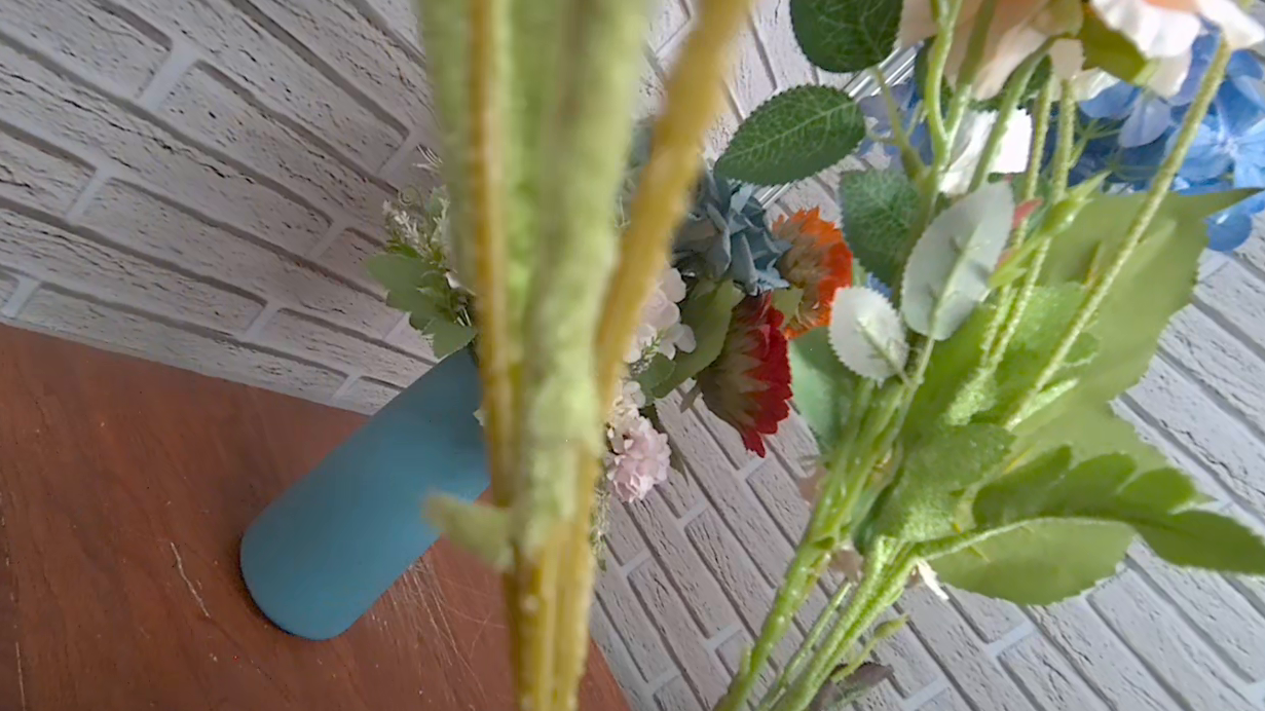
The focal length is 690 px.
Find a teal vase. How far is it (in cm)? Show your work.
Pixel: (341, 533)
Edge pixels: (337, 448), (425, 550)
Span in the image = √((425 − 337)² + (550 − 448)²) = 135 px
True span ≈ 8.5 cm
Depth = focal length × true span / span in the image = 690 × 8.5 / 135 = 43.4 cm
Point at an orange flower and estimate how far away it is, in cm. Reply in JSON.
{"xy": [814, 264], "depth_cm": 45.7}
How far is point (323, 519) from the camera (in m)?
0.45
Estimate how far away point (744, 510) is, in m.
0.80
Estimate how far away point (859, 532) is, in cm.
21.1
